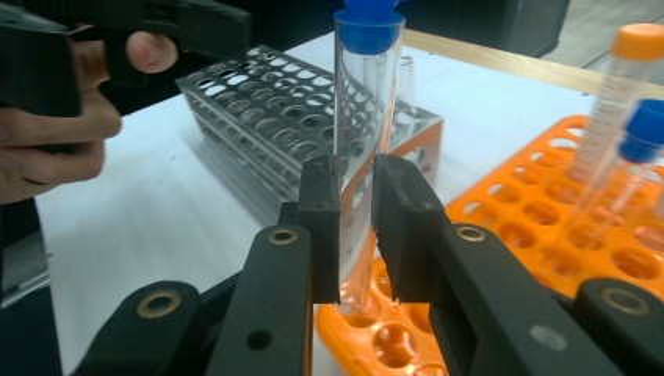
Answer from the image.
Between the spot at pixel (476, 157) and the spot at pixel (425, 210), the one more in the foreground is the spot at pixel (425, 210).
Seen from the camera, the spot at pixel (635, 187) lies at a depth of 13.2 cm.
The camera depth at the spot at pixel (653, 187) is 19.2 cm.
The spot at pixel (467, 36) and the spot at pixel (599, 265) differ in depth, and the closer of them is the spot at pixel (599, 265).
From the viewpoint of this photo, the spot at pixel (425, 124) is 22.4 cm away.
The Euclidean distance from the spot at pixel (425, 124) to the spot at pixel (476, 157) measures 10.6 cm.
